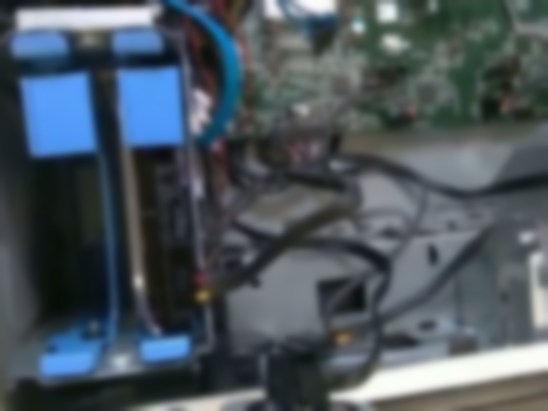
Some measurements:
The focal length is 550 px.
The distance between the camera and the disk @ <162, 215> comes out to 19 cm.
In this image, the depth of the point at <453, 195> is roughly 35 cm.
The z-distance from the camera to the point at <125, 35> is 18 cm.
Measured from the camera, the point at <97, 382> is 18 cm away.
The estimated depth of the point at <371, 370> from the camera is 19 cm.
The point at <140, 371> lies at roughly 18 cm from the camera.
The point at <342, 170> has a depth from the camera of 34 cm.
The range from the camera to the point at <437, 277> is 26 cm.
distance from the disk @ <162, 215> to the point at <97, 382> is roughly 6 cm
